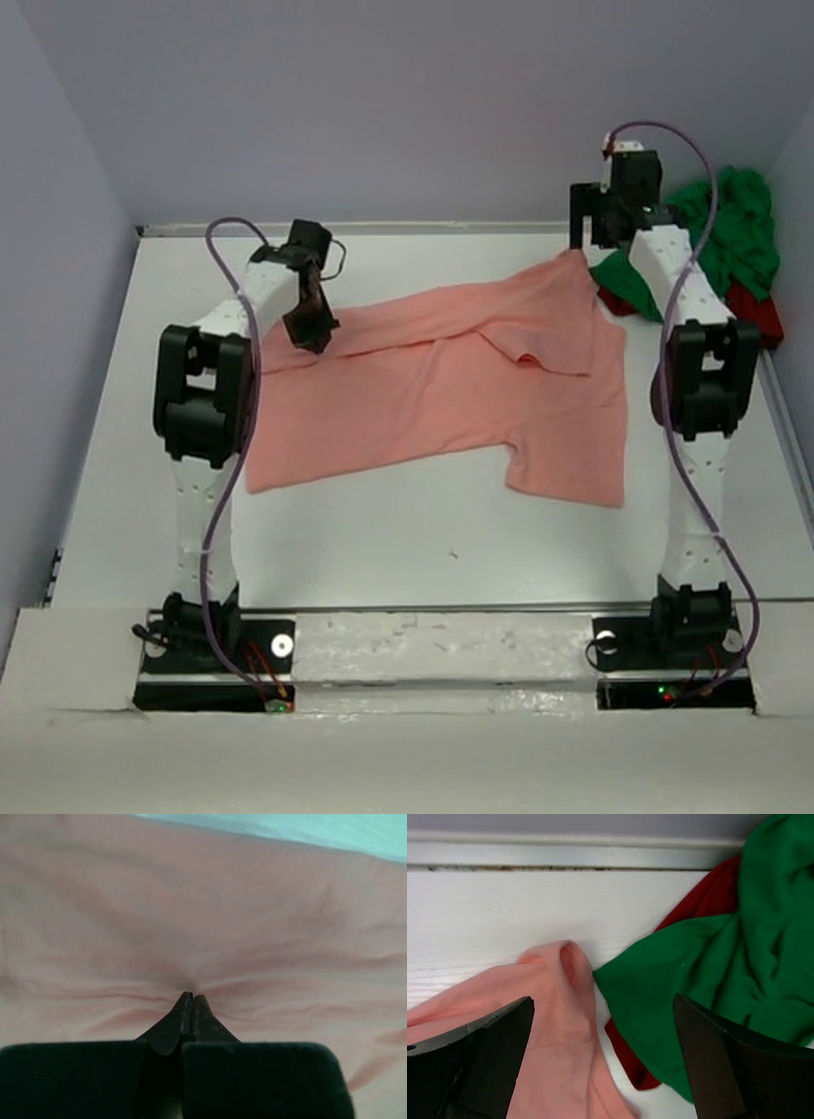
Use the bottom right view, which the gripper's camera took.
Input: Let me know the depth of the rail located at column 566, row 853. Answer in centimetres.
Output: 24.1 cm
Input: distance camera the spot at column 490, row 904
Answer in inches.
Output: 9.0 in
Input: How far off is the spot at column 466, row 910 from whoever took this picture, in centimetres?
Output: 22.7 cm
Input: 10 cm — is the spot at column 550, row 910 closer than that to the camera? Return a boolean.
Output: false
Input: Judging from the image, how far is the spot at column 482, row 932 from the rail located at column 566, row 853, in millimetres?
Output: 108 mm
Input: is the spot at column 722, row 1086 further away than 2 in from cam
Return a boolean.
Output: true
